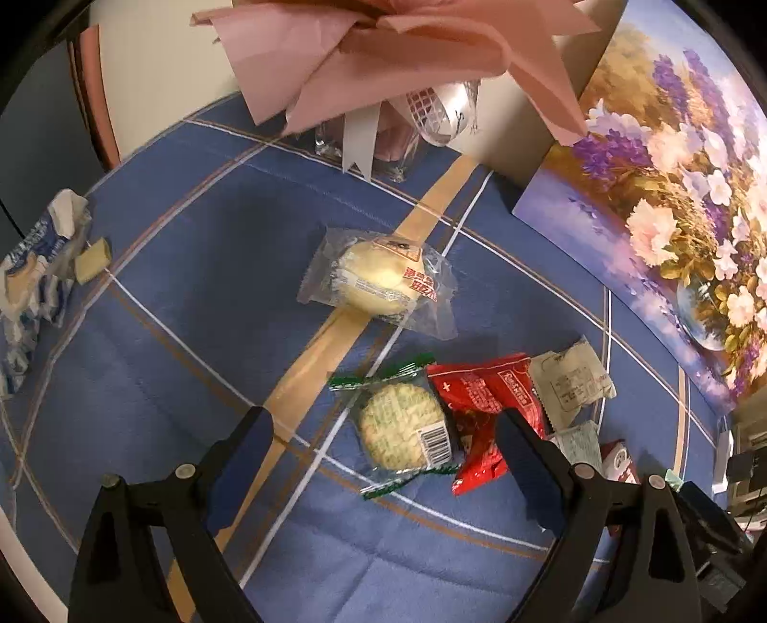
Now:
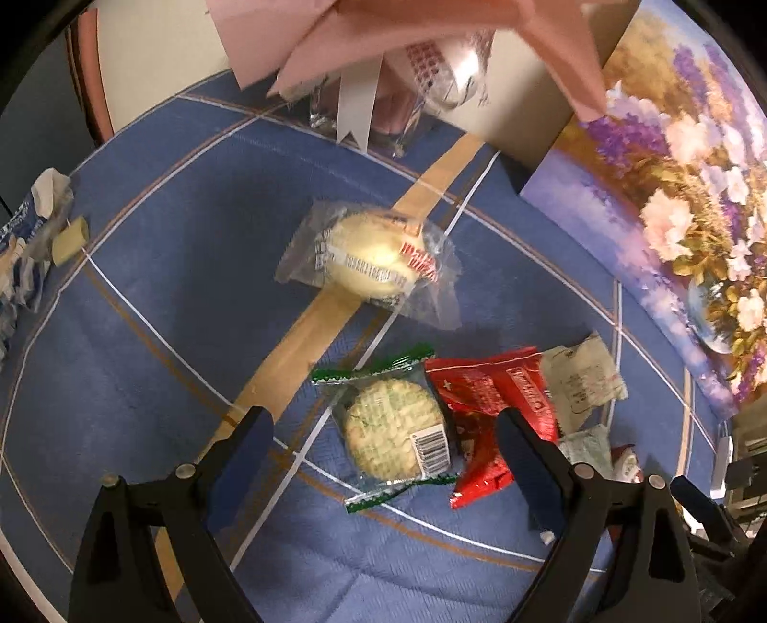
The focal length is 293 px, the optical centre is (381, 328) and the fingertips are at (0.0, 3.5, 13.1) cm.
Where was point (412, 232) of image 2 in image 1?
[413, 257]
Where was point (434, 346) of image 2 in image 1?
[434, 354]
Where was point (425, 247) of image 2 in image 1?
[425, 270]
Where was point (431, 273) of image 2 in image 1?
[430, 293]
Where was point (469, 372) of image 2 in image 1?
[465, 375]
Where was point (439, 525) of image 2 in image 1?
[444, 512]
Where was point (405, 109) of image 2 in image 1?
[404, 137]
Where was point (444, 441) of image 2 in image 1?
[445, 435]
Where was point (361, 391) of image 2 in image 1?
[373, 394]
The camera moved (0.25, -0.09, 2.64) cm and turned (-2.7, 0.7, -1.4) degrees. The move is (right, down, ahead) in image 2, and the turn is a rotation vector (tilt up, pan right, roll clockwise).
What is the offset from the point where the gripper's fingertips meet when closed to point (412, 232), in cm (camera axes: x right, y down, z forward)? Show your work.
In image 1: (413, 257)
Lens distortion: too large to triangulate
Depth by eye ≈ 14.9 cm
Right of the camera ≈ 1.6 cm
Down from the camera ≈ -5.1 cm
Offset = (right, down, depth) − fingertips = (1.6, -5.1, 14.9) − (0.0, 3.5, 13.1) = (1.6, -8.6, 1.8) cm
If I closed now, would that point be between the fingertips? no
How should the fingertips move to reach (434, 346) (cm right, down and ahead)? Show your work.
In image 1: (434, 354)
Lens distortion: small
With the camera's turn undone = (434, 354) rotated by (2.7, -0.7, 1.4) degrees = (430, 341)
Parallax in y = 341 − 346 = -5 px, too small to triangulate
Depth by eye ≈ 17.8 cm
Right of the camera = (x − centre x) × depth / focal length = (434 − 381) × 17.8 / 293 = 3.2 cm
Down from the camera = (y − centre y) × depth / focal length = (346 − 328) × 17.8 / 293 = 1.1 cm
Offset = (right, down, depth) − fingertips = (3.2, 1.1, 17.8) − (0.0, 3.5, 13.1) = (3.2, -2.4, 4.7) cm
If I closed now, would that point be between the fingertips? no
